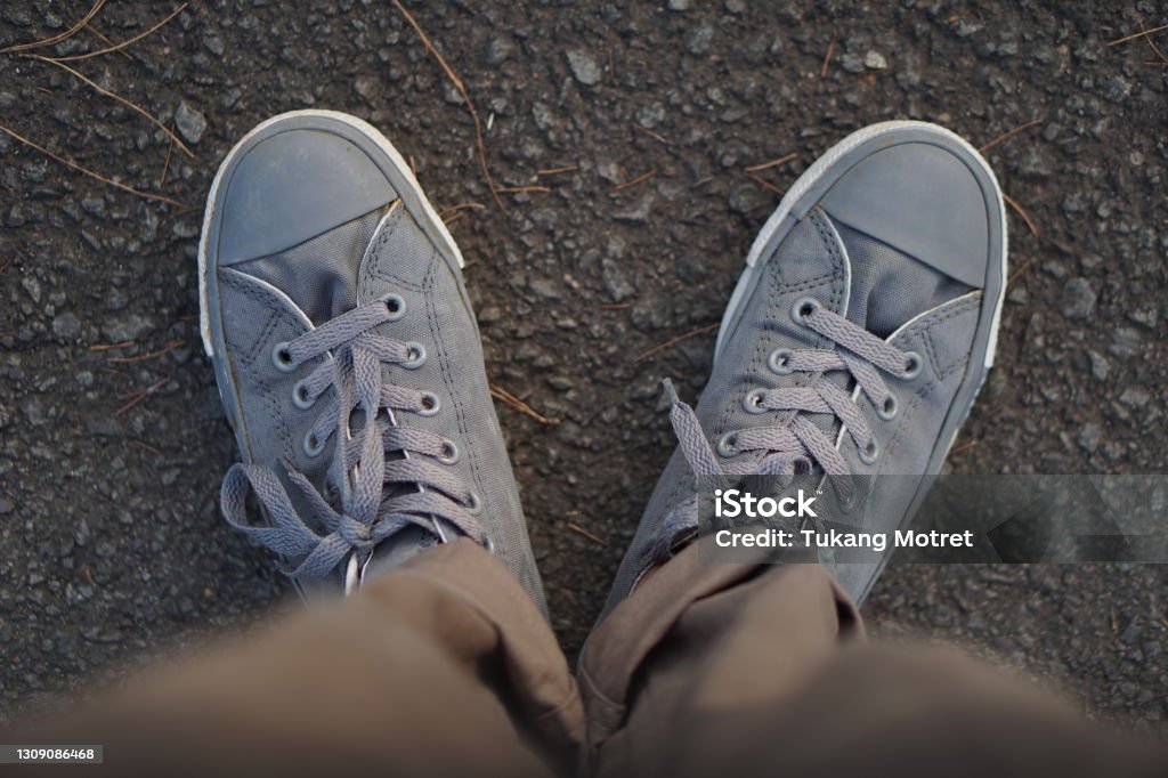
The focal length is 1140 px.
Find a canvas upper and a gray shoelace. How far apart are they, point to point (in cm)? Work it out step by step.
Canvas upper: pixel (350, 359), depth: about 43.4 cm
Gray shoelace: pixel (354, 452), depth: about 42.2 cm
Difference across the image: about 3.5 cm
Depth difference = 43.4 - 42.2 = 1.2 cm
Total distance = sqrt(difference across the image^2 + depth difference^2) = sqrt(3.5^2 + 1.2^2) = 3.7 cm
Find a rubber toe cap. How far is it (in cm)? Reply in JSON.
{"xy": [295, 192], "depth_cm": 42.7}
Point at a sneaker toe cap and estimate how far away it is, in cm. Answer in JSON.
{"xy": [923, 207], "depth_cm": 43.0}
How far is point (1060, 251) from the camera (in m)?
0.442
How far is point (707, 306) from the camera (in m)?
0.448
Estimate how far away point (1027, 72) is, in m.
0.435
